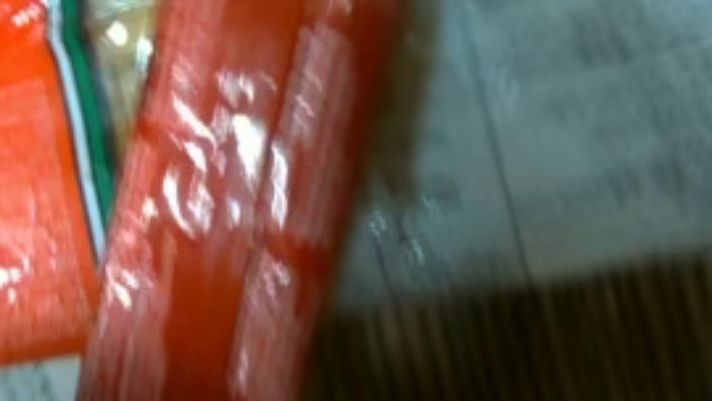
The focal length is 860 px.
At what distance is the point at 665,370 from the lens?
0.13 m

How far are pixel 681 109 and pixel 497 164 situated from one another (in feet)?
0.07

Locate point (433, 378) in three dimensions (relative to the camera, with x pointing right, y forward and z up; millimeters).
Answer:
(11, 134, -27)

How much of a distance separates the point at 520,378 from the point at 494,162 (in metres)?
0.04

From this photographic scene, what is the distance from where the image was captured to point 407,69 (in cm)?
9.8

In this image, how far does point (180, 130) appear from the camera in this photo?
0.10 m

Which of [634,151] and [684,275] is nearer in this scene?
[634,151]

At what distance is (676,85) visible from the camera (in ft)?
0.31

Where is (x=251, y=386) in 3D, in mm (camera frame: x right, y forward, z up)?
(-12, 98, -21)

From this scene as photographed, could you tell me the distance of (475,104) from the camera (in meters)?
0.10

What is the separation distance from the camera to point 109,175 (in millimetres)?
107

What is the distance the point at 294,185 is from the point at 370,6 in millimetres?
21

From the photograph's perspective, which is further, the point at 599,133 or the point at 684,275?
the point at 684,275

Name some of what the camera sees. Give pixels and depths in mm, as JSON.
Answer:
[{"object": "long pasta pack", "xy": [251, 72], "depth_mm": 93}]

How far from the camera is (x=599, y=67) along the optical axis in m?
0.10

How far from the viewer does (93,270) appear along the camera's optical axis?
10.9 cm

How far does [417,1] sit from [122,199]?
0.04m
